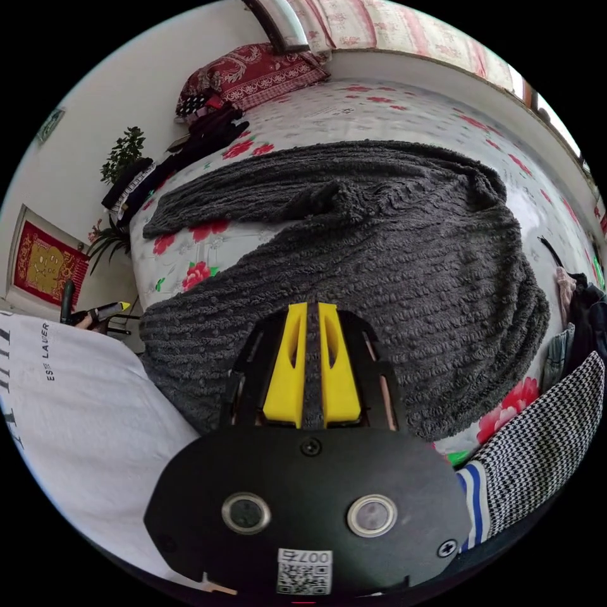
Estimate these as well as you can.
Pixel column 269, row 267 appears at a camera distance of twelve inches.
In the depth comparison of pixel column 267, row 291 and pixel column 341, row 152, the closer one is pixel column 267, row 291.
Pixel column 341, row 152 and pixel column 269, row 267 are sixteen inches apart.
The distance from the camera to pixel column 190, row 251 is seventeen inches.
